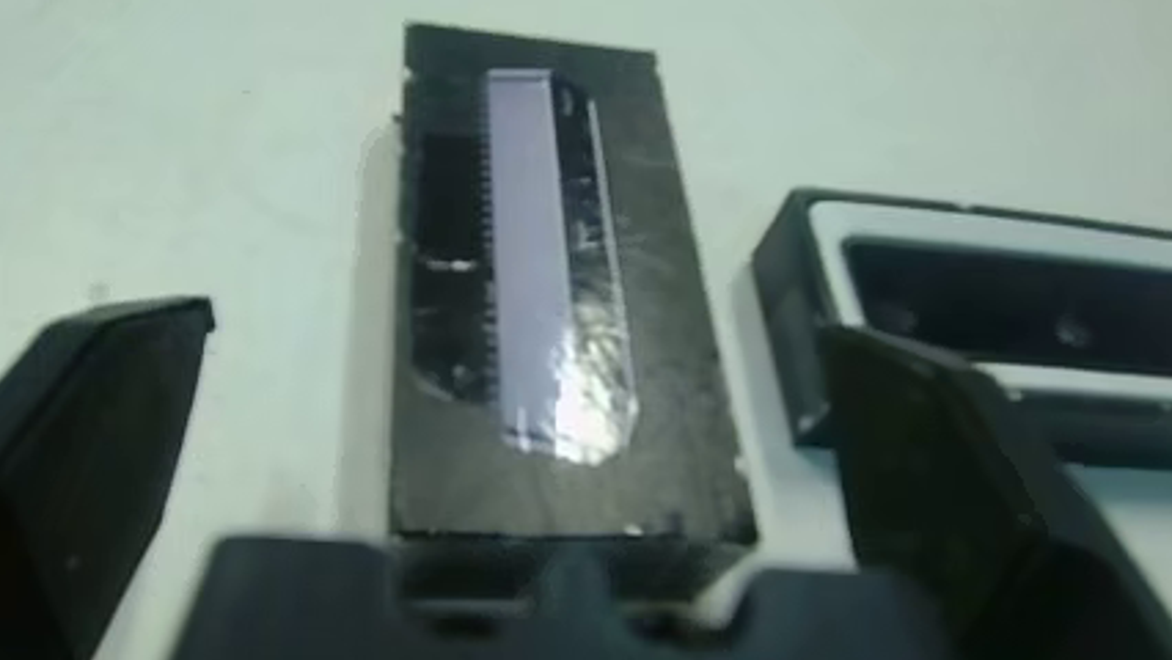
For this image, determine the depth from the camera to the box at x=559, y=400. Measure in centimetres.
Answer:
12.7 centimetres from the camera.
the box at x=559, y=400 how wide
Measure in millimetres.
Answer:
It measures about 54 millimetres.
